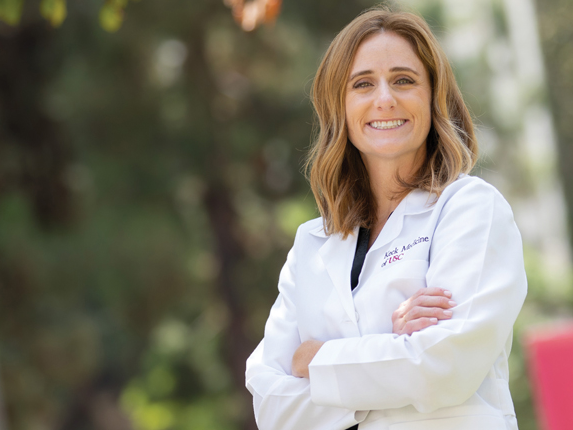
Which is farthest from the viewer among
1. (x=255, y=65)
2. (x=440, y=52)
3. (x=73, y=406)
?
(x=73, y=406)

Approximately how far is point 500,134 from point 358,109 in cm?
2680

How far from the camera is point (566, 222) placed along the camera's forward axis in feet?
114

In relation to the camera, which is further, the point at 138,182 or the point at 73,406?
the point at 73,406

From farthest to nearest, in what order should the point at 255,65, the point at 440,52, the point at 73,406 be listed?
the point at 73,406
the point at 255,65
the point at 440,52

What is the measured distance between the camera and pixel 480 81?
30.5 m

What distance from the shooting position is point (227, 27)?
29568 millimetres

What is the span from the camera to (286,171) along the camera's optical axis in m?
31.3

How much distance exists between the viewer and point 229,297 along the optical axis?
101 feet

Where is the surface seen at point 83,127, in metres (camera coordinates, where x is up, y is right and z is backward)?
(1.17, -2.71, -30.20)

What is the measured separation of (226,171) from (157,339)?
366 centimetres

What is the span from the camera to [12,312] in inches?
1205

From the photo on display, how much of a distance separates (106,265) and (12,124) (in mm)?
2355

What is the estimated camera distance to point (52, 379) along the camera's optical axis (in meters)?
31.1

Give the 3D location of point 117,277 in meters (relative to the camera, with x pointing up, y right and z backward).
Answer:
(-0.87, -2.35, -31.37)

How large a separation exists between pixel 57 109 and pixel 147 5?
6.54 feet

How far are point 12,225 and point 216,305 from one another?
3988 mm

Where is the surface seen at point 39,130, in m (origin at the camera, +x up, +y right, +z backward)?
(1.16, -3.40, -31.09)

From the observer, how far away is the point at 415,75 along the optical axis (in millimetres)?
5047

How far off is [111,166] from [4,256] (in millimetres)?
1882

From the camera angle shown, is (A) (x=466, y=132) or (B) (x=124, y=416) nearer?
(A) (x=466, y=132)

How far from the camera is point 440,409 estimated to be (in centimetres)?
464

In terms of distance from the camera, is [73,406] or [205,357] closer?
[205,357]
